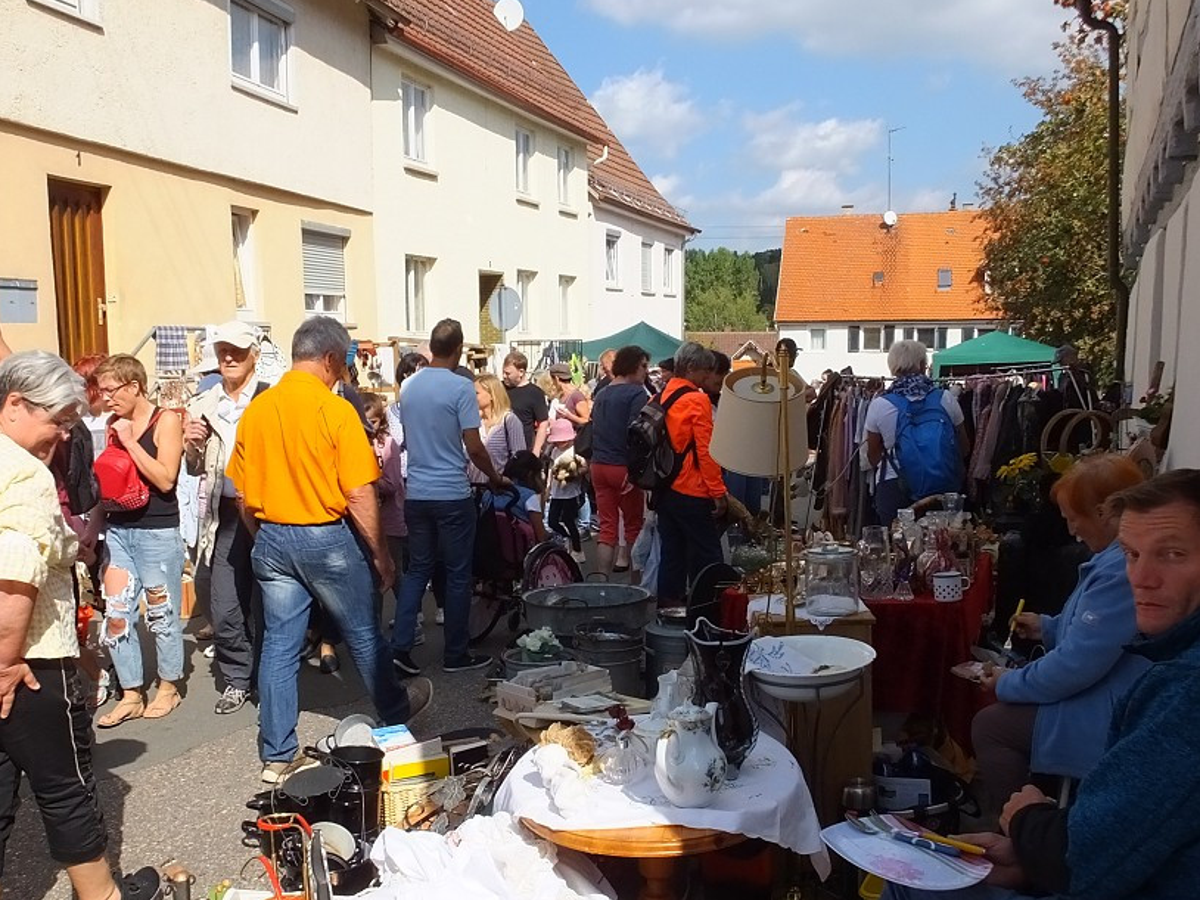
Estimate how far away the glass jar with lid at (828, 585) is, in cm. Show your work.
Endpoints: (831, 543), (831, 618)
Actual size ~ 36.3 cm
Size in the image = 618 - 543 = 75 px
Focal length ~ 1050 px
Depth = focal length * actual size / size in the image = 1050 * 36.3 / 75 = 508.2 cm
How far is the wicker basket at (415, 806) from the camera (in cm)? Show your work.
Endpoints: (380, 810), (435, 810)
Actual size ~ 19.1 cm
Size in the image = 435 - 380 = 55 px
Depth = focal length * actual size / size in the image = 1050 * 19.1 / 55 = 364.6 cm
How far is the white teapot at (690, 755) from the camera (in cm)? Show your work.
Endpoints: (690, 704), (690, 807)
Actual size ~ 27.7 cm
Size in the image = 807 - 704 = 103 px
Depth = focal length * actual size / size in the image = 1050 * 27.7 / 103 = 282.4 cm
